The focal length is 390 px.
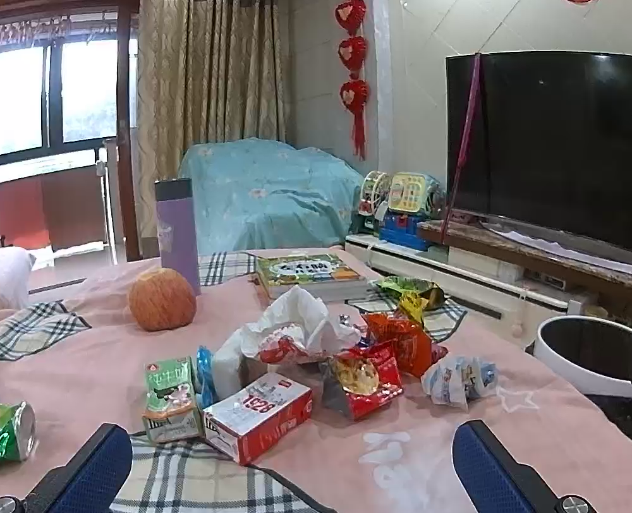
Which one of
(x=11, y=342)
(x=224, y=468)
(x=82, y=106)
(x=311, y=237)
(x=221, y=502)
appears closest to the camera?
(x=221, y=502)

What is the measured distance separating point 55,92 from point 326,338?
417.8 centimetres

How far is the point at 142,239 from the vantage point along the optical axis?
246.6cm

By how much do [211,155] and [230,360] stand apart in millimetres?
2192

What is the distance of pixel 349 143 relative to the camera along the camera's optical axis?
2.348 m

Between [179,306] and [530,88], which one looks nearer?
[179,306]

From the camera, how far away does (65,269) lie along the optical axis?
10.257ft

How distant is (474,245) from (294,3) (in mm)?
2415

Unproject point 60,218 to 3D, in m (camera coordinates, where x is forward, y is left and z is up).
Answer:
(3.286, 2.518, 0.468)

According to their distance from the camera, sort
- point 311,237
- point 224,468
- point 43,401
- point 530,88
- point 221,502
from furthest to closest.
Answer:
point 311,237
point 530,88
point 43,401
point 224,468
point 221,502

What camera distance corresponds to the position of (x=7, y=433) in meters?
0.216

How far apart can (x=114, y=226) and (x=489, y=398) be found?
12.643 ft

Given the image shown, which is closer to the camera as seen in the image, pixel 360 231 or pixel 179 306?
pixel 179 306

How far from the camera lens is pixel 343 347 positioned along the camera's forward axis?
0.345 m

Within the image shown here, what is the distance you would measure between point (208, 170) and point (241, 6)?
1388 millimetres

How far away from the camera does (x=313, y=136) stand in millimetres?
2694

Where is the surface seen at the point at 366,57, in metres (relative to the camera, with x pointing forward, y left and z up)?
(2.034, -0.303, 1.157)

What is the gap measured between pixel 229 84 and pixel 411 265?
184.2 centimetres

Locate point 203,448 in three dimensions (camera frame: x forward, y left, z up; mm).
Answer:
(277, 90, -153)

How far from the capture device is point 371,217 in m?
2.042

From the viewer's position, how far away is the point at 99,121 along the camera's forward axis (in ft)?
11.212

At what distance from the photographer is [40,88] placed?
9.750ft
